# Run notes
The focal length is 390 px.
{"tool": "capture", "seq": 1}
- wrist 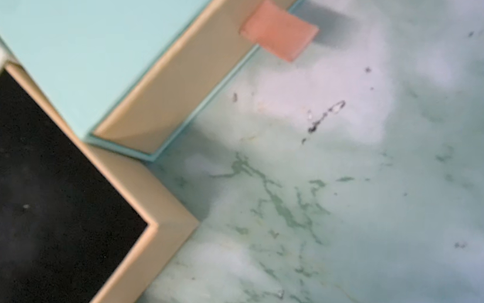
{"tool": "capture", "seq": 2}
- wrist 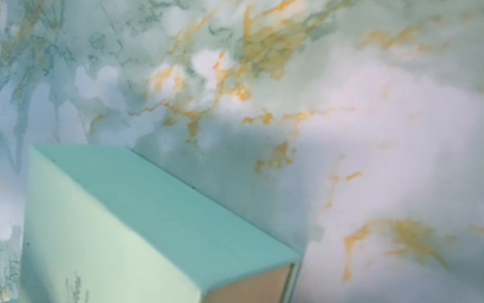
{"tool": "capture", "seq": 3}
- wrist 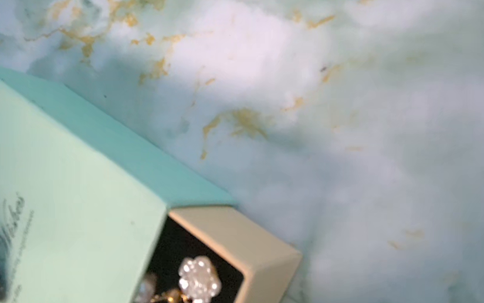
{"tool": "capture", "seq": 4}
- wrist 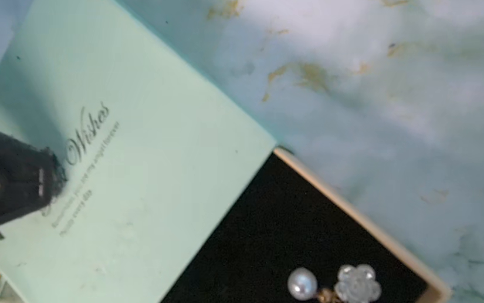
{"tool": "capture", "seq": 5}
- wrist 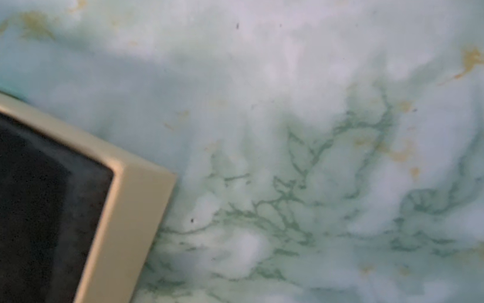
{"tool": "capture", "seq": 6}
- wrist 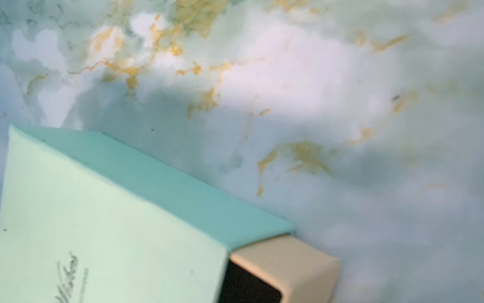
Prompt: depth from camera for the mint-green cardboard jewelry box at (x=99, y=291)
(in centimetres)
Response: 10

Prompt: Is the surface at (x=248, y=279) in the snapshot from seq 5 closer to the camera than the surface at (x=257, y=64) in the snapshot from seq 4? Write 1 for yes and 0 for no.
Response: 1

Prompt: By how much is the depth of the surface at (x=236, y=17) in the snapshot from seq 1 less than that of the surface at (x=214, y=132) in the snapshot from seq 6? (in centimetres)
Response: 3

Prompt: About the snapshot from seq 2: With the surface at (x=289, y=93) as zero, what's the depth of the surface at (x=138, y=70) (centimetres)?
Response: 4

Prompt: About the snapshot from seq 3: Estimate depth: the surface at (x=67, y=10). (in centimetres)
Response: 16

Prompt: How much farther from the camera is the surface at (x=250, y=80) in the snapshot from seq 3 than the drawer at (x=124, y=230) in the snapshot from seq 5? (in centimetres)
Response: 4

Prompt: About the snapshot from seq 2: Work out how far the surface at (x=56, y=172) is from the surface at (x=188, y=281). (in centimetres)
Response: 6

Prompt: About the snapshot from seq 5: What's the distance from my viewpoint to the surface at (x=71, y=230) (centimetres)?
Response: 8

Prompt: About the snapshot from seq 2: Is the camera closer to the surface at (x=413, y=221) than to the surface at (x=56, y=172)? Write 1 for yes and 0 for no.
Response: 1

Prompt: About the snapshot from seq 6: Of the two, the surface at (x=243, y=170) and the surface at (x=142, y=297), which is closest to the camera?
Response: surface at (x=142, y=297)

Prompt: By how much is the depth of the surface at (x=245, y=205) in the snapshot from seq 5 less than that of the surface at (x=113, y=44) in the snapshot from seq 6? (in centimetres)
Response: 4

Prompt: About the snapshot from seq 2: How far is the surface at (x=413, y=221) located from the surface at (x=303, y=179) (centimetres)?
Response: 3

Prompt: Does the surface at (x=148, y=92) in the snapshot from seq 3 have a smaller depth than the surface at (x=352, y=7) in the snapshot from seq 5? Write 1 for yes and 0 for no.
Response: 0

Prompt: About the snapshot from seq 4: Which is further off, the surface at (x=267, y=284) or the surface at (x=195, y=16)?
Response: surface at (x=195, y=16)

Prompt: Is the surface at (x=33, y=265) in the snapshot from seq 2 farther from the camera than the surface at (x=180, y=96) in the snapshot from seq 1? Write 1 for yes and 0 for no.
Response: 1

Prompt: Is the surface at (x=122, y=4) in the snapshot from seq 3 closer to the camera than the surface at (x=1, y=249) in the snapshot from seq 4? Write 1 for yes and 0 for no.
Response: 0

